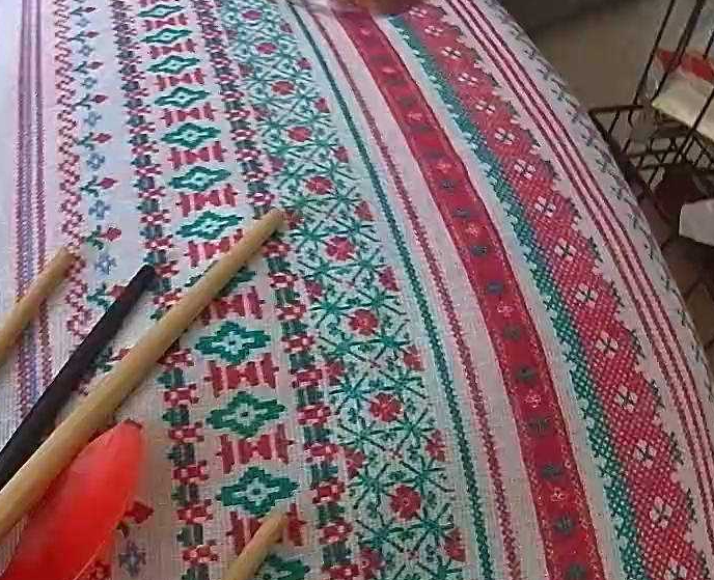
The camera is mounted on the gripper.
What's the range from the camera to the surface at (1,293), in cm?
Roughly 14.5 cm
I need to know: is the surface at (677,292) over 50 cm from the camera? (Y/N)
N
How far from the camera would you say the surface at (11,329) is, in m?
Roughly 0.136 m
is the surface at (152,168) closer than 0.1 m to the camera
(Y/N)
N
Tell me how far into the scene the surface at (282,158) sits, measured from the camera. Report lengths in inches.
Roughly 7.1 in
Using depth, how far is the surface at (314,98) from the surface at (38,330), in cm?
Roughly 10.9 cm
